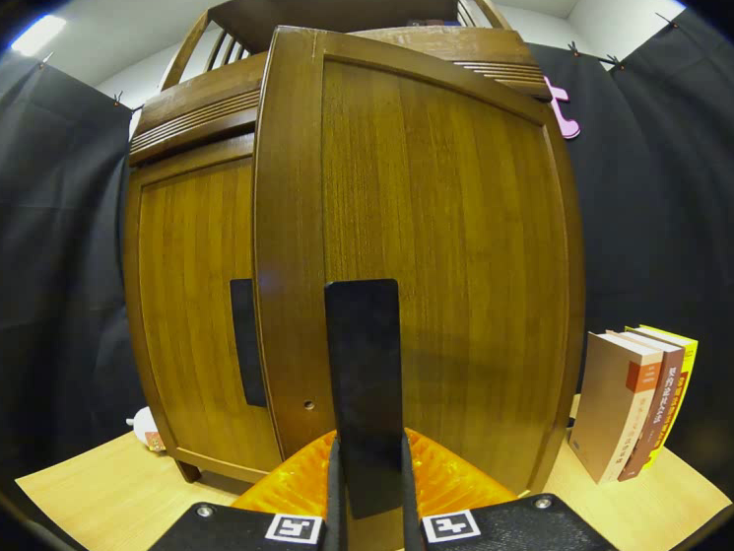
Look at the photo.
Pixel column 449, row 151 is how far from the camera?
[a] 0.608 m
[b] 1.083 m
[c] 0.342 m
[d] 0.192 m
d
Depth ordering question: pixel column 561, row 475 in front of pixel column 272, row 115 relative to the camera?
[a] Yes
[b] No
b
Which of pixel column 532, row 141 and pixel column 561, row 457 is at the front, depth-wise?
[a] pixel column 561, row 457
[b] pixel column 532, row 141
b
What's the distance from my viewpoint to pixel column 567, row 359?
[a] 0.243 m
[b] 0.058 m
[c] 0.150 m
[d] 0.093 m
a
